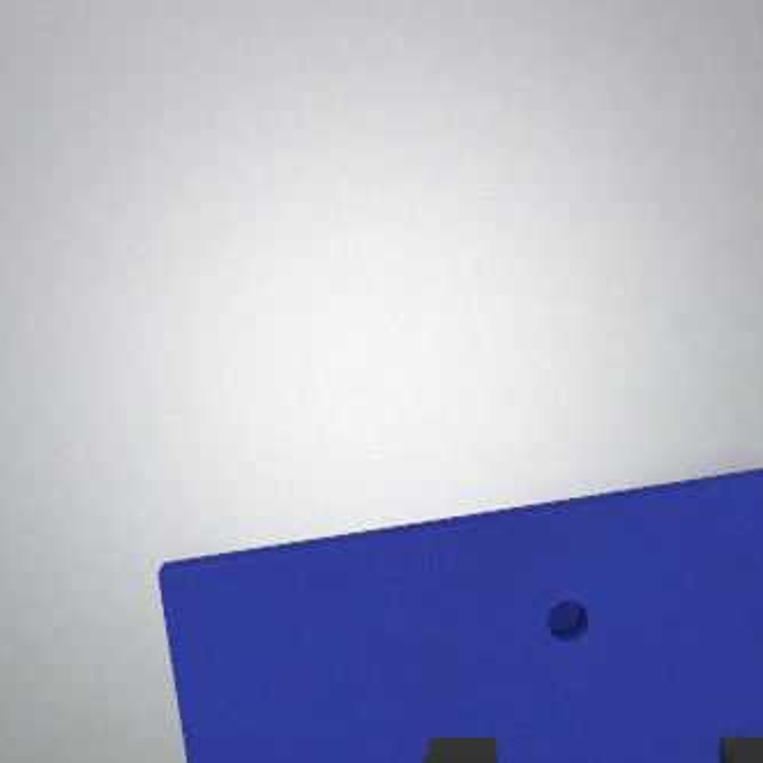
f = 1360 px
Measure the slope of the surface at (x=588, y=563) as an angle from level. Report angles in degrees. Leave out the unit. 0
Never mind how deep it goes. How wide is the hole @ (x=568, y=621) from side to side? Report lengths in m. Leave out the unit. 0.006
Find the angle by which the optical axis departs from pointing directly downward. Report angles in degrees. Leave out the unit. 4
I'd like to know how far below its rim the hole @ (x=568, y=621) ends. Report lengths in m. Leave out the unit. 0.007
